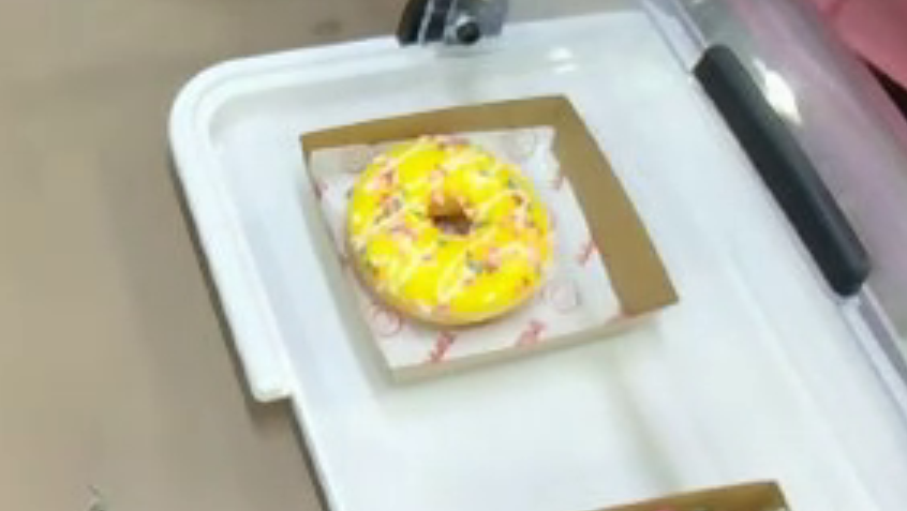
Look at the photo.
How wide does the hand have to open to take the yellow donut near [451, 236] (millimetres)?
92 millimetres

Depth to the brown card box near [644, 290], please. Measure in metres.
0.52 metres

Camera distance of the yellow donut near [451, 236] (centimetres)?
51 centimetres

